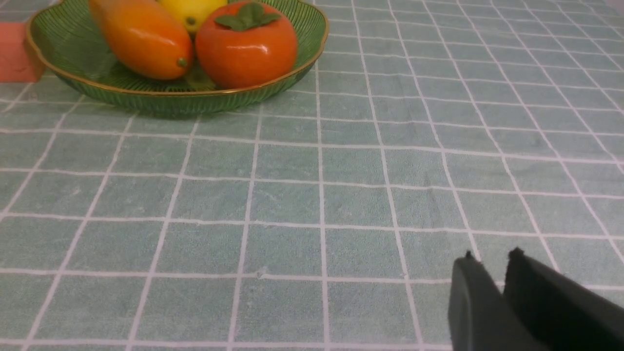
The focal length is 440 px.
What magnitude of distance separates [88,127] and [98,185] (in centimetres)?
6.4

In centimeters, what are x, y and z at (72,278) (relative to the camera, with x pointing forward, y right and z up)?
(23.8, -13.3, -5.1)

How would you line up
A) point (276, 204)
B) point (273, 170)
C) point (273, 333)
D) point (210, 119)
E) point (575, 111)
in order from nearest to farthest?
point (273, 333), point (276, 204), point (273, 170), point (210, 119), point (575, 111)

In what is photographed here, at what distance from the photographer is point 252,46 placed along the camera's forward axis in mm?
332

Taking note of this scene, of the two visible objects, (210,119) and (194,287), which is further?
(210,119)

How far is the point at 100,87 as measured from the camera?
0.308m

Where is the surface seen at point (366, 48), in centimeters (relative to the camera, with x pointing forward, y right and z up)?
(46.4, 4.7, 14.1)

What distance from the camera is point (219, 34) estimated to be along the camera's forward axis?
1.116 ft

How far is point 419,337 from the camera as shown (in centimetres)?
22.9

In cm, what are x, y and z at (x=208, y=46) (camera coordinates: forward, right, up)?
(34.2, -8.7, 10.6)

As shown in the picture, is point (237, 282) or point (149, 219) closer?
point (237, 282)

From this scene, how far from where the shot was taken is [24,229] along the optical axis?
259 mm

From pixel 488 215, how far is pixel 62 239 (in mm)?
265

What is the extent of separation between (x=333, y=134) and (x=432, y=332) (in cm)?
17.2

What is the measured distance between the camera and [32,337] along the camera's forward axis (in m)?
0.213

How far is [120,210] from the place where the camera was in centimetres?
27.5

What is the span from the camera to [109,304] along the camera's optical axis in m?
0.228

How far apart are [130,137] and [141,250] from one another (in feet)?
0.352

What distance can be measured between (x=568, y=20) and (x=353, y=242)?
1.619 feet

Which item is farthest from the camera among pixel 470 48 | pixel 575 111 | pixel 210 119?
pixel 470 48

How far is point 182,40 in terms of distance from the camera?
353 mm

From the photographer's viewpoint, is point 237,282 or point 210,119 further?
point 210,119

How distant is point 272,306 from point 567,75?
0.398m
